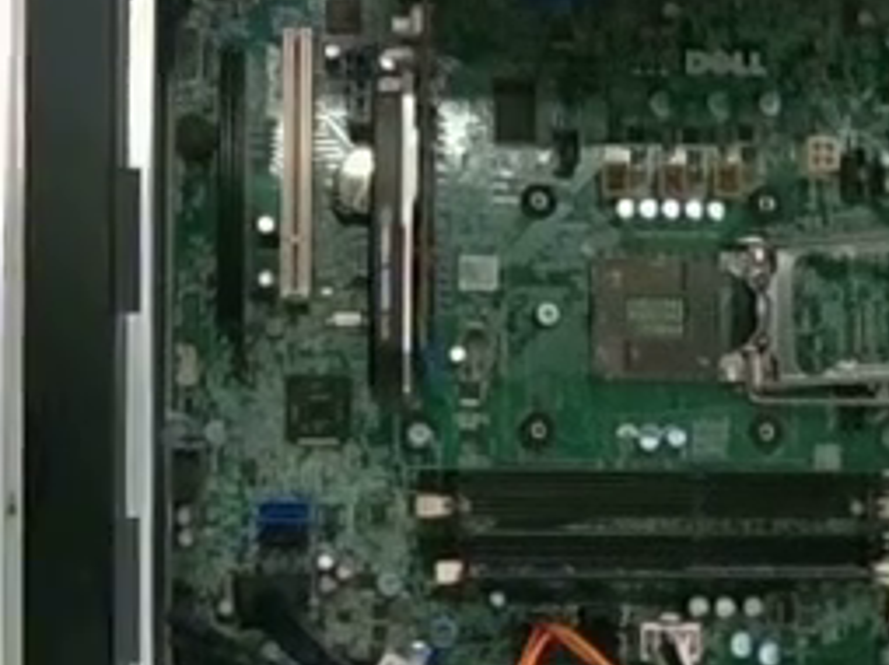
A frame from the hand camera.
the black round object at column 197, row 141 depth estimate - 17.7 in
